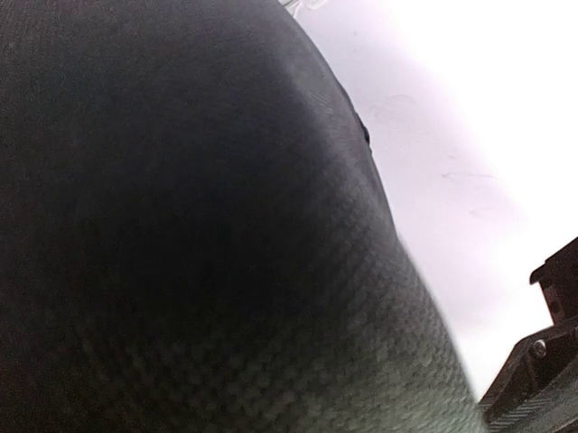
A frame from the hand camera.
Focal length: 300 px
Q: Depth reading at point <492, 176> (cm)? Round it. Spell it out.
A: Thirty-nine centimetres.
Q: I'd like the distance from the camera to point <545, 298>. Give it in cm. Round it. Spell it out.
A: Ten centimetres.
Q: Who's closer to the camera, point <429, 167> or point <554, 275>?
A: Point <554, 275>.
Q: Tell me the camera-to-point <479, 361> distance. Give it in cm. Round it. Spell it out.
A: Forty-eight centimetres.
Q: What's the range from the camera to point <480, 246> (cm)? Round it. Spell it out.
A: Forty-three centimetres.
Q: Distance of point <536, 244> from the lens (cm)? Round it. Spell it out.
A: Thirty-eight centimetres.
